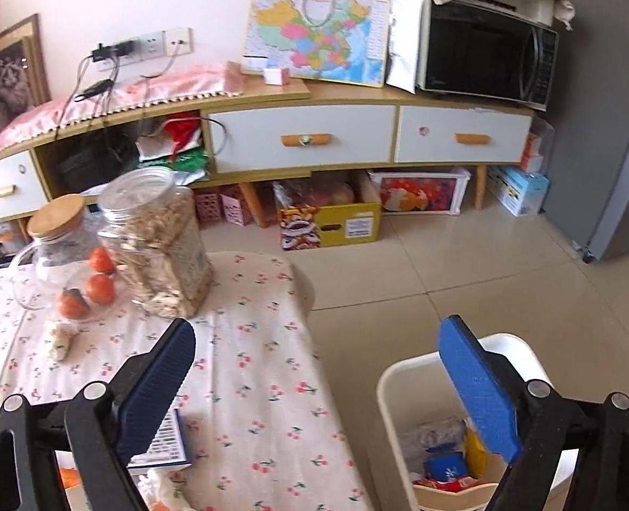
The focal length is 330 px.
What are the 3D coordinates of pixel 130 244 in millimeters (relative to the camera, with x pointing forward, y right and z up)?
(283, -178, 8)

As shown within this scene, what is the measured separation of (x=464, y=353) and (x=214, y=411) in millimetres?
256

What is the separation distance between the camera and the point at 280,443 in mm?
254

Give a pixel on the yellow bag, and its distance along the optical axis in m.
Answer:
[476, 455], 0.401 m

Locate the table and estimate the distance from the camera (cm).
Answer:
(270, 361), 32.0 cm

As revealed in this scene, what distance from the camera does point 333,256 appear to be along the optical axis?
905 mm

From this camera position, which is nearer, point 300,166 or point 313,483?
point 313,483

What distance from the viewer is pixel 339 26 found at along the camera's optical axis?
779 mm

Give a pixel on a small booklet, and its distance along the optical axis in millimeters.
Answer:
(164,441), 228 millimeters

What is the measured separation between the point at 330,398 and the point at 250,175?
2.211 ft

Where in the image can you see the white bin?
(391, 420)

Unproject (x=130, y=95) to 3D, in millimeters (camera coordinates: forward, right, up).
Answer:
(675, -477, 402)

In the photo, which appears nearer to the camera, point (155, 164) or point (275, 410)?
point (275, 410)

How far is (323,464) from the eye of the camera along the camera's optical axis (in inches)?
9.49

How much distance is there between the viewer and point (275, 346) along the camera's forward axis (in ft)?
1.103

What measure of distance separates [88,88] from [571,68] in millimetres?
1515

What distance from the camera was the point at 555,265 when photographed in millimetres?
855

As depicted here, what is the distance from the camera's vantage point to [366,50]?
2.635ft

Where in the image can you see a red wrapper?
(447, 485)

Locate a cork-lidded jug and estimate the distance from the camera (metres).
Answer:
(57, 254), 0.293 metres

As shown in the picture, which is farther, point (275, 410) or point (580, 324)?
point (580, 324)

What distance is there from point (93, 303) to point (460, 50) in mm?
895

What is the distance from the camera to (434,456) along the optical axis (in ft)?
1.419
